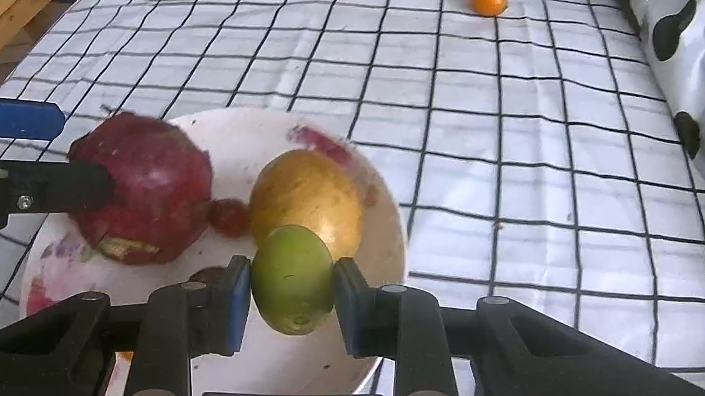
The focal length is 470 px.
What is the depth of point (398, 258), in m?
0.20
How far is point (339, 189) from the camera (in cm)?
20.0
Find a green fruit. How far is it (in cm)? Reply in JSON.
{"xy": [290, 271], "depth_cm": 13.2}
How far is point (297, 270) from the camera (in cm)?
13.3
